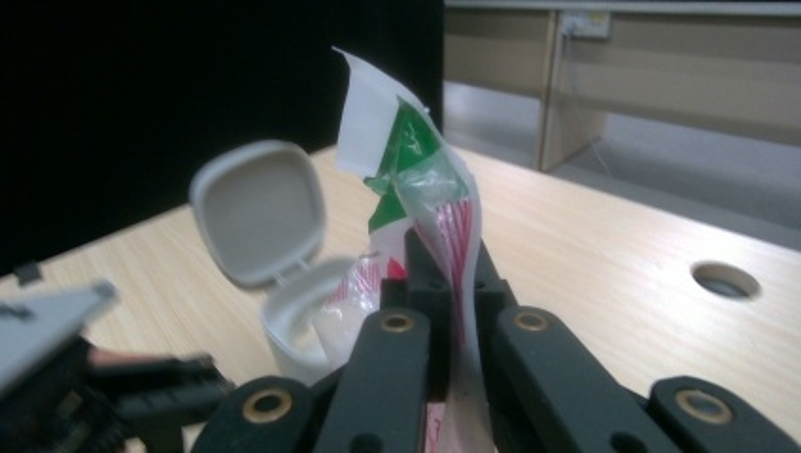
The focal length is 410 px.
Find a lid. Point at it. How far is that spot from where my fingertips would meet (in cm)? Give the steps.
Where the fingertips would meet: pixel (432, 250), depth ~ 11.2 cm
Lid: pixel (254, 191), depth ~ 22.3 cm
Ahead = object depth - fingertip depth = 22.3 - 11.2 = 11.1 cm
Right of the fingertips ~ -8.8 cm
Down from the fingertips ~ -2.5 cm
Straight-line distance = sqrt(ahead**2 + right**2 + down**2) = sqrt(11.1**2 + (-8.8)**2 + (-2.5)**2) = 14.4 cm
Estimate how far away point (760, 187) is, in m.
1.622
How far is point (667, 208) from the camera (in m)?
1.562
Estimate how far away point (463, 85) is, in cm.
187.6
